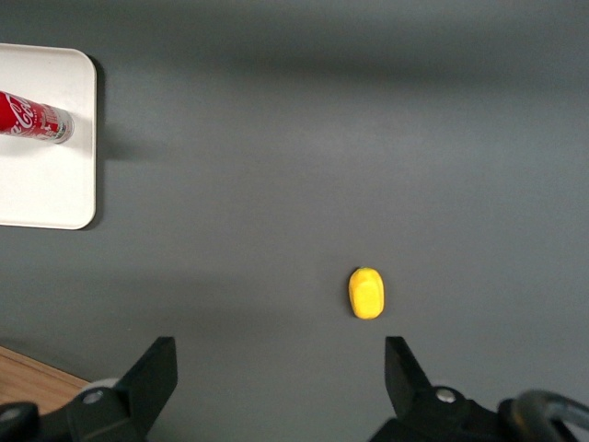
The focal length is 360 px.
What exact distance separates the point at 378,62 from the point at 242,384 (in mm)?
554

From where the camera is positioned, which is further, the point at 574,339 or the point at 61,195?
the point at 574,339

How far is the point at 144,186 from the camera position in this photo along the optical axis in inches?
21.43

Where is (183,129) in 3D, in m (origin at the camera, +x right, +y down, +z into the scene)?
(-0.175, -0.139, 0.536)

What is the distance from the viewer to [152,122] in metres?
0.53

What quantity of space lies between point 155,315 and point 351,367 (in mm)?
329

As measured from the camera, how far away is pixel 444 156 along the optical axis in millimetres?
548

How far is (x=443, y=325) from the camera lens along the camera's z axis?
578 mm

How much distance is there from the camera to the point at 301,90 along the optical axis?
53.3 cm

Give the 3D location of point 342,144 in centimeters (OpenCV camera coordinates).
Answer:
(6.7, -11.8, 54.3)

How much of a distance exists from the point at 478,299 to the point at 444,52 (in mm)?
393

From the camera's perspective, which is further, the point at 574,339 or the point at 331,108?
the point at 574,339

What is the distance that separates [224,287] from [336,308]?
0.18 meters

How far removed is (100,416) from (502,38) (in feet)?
2.15

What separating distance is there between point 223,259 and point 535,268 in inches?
19.81

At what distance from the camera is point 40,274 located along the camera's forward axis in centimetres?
55.6

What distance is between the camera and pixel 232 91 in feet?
1.74

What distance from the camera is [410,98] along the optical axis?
53.8 centimetres

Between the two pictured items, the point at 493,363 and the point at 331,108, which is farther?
the point at 493,363

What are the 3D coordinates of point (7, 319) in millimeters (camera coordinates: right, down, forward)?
(-466, 158, 562)

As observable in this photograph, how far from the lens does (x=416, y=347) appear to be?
58.1 cm
